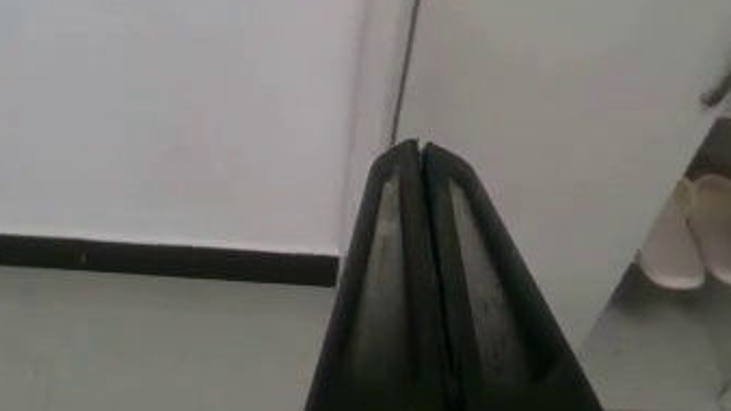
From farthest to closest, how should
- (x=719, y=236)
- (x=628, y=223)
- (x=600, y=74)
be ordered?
(x=719, y=236) > (x=628, y=223) > (x=600, y=74)

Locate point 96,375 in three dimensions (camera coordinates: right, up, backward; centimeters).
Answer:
(-30.2, -19.0, -80.0)

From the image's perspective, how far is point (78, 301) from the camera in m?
0.856

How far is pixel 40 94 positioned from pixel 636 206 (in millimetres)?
555

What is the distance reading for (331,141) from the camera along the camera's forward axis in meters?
0.745

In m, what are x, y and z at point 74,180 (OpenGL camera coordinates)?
(-0.320, 0.028, -0.783)

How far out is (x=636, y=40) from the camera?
0.385 m

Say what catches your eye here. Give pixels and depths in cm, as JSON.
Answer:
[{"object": "pale slippers", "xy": [710, 232], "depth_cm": 64.6}]

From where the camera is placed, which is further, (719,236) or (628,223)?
(719,236)

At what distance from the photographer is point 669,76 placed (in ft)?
1.327

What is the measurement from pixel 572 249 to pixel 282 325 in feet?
1.449

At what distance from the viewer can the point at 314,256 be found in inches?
34.46

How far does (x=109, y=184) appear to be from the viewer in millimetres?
786

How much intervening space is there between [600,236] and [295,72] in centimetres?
32.5

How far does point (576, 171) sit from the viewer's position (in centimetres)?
45.9

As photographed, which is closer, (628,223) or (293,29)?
(628,223)

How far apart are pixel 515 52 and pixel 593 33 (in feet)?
0.137

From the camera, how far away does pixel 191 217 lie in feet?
2.710
